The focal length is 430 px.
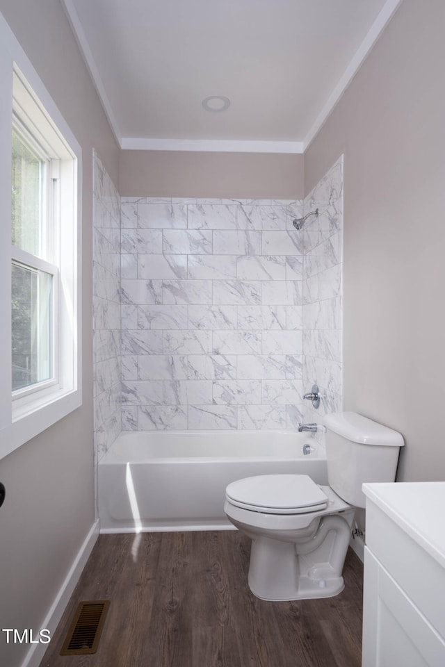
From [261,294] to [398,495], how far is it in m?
2.42

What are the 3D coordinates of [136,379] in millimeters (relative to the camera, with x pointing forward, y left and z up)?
(3316, 655, -347)

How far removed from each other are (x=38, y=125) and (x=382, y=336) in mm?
1697

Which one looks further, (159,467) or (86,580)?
(159,467)

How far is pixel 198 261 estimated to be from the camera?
132 inches

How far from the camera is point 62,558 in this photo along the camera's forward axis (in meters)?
1.86

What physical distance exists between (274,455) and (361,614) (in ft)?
5.01

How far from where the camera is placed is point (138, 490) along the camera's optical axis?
2547mm

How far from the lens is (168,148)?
3.31m

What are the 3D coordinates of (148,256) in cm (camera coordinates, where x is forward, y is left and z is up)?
(333, 57, 59)

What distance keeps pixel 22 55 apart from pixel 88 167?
96 centimetres

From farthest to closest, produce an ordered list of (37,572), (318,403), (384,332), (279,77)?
(318,403)
(279,77)
(384,332)
(37,572)

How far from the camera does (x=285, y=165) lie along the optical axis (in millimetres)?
3381

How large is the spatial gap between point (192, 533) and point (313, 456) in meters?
0.86

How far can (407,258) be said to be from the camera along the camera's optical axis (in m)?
1.76

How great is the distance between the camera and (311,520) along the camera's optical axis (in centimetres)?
186

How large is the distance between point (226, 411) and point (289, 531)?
1.56 meters

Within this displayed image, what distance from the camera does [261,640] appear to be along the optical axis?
5.43 feet

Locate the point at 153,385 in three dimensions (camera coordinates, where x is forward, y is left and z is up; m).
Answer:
(3.32, 0.53, -0.40)

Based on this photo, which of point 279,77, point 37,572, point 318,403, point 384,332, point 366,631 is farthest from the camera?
point 318,403

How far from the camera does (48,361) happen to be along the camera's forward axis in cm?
195

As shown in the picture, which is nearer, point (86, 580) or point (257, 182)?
point (86, 580)

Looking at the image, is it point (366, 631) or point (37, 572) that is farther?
point (37, 572)
